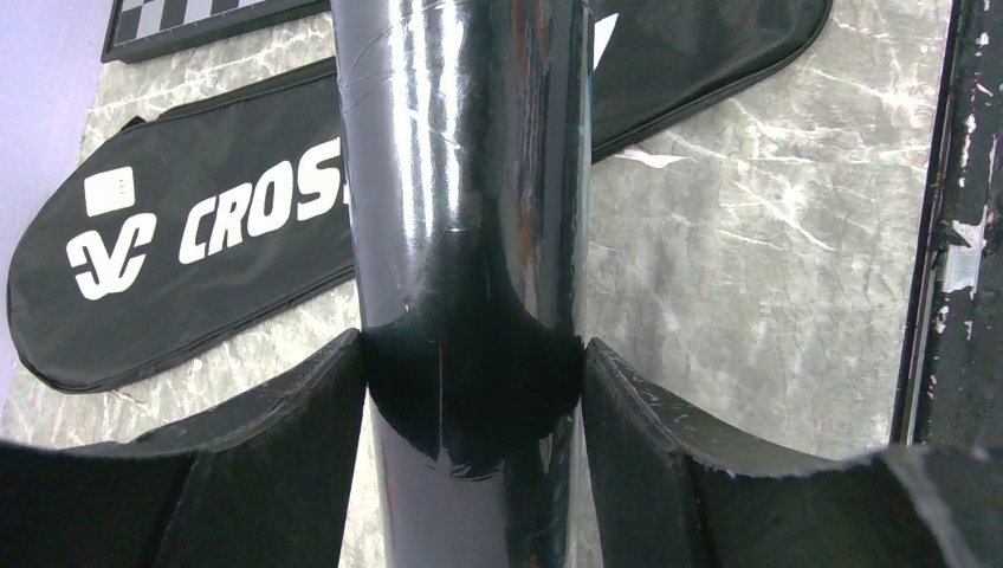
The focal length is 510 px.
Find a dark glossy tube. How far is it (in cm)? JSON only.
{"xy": [465, 73], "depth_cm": 10.5}
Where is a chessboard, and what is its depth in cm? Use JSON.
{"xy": [155, 26], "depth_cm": 46.6}
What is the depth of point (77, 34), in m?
0.514
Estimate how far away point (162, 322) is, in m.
0.404
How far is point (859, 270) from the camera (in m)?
0.222
